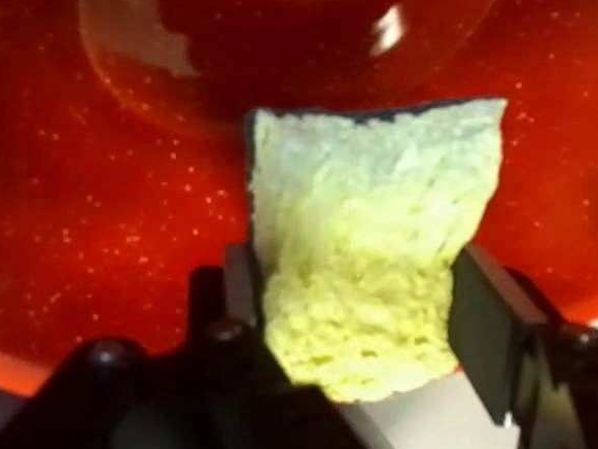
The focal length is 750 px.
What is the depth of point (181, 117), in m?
0.19
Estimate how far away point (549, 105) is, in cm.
18.2
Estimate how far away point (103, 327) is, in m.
0.18
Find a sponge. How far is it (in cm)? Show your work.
Pixel: (378, 197)
Opposite edges: (375, 115), (389, 397)
Apparent span = sqrt((389 - 375)^2 + (397 - 115)^2) = 282 px
True span: about 6.3 cm
Distance = focal length * true span / apparent span = 750 * 6.3 / 282 = 16.8 cm
